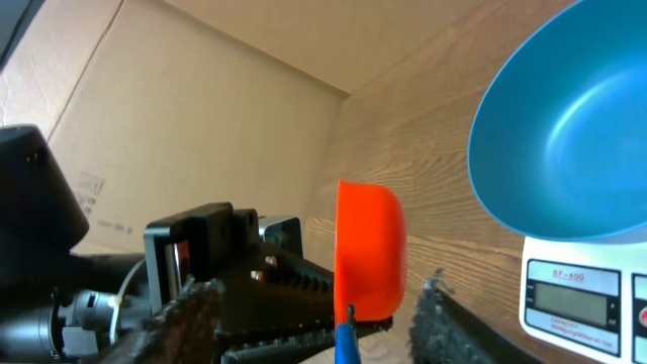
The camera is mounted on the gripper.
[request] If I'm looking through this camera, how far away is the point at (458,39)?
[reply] Its depth is about 540 millimeters.
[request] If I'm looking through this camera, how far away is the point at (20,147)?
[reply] Its depth is about 140 millimeters.
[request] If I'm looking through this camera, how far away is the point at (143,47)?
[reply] Its depth is about 863 millimeters.
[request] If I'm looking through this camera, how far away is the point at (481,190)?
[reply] Its depth is about 255 millimeters.
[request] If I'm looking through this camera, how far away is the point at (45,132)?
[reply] Its depth is about 817 millimeters.
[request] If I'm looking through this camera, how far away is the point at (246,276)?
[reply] Its depth is about 147 millimeters.
